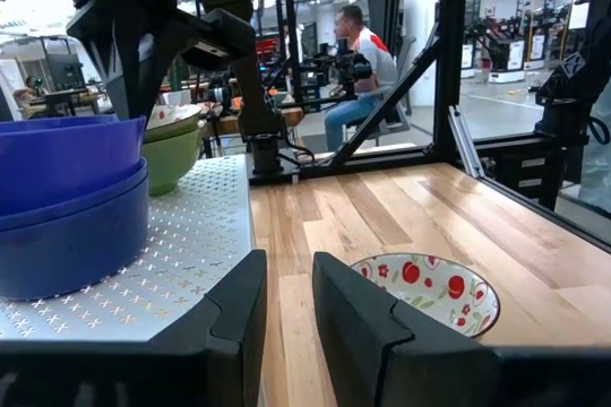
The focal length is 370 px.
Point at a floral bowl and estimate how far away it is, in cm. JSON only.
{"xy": [445, 289], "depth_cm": 31.7}
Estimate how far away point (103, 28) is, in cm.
23.9
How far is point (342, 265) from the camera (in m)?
0.10
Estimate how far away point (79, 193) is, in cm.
17.8
